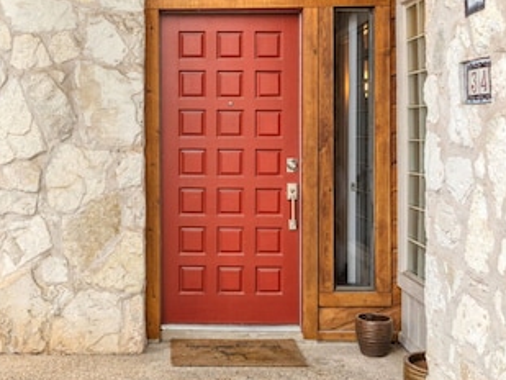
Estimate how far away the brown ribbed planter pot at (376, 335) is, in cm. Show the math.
Edges: (374, 313), (374, 358)
Physical size: about 26.2 cm
Size in the image = 358 - 313 = 45 px
Focal length: about 680 px
Distance = focal length * physical size / size in the image = 680 * 26.2 / 45 = 395.9 cm
